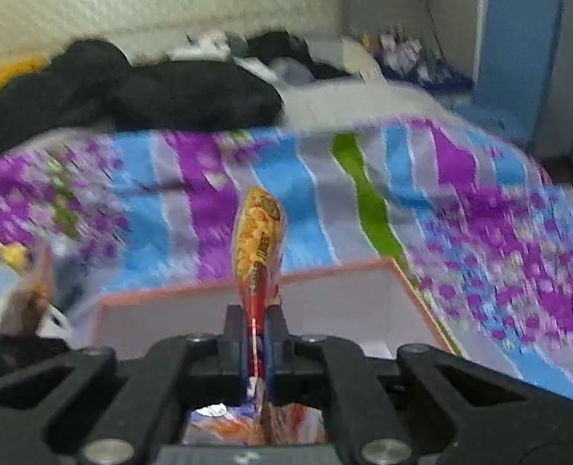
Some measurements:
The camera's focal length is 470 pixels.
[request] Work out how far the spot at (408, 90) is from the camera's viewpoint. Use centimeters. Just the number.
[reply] 115.2
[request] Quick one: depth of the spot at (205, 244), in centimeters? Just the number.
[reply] 69.6
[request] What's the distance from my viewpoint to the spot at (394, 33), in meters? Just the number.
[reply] 1.965
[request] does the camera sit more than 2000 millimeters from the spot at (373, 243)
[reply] No
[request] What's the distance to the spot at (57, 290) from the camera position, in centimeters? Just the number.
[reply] 56.9
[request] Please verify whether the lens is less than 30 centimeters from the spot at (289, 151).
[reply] No
